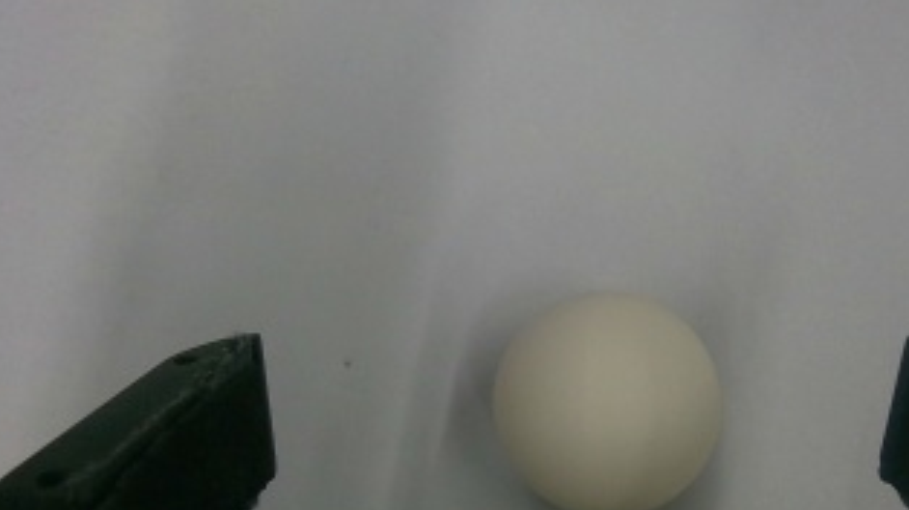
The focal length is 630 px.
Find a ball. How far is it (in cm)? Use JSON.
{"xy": [603, 401], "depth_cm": 10.1}
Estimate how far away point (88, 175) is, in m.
0.152
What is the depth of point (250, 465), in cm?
7.9
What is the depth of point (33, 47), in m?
0.156
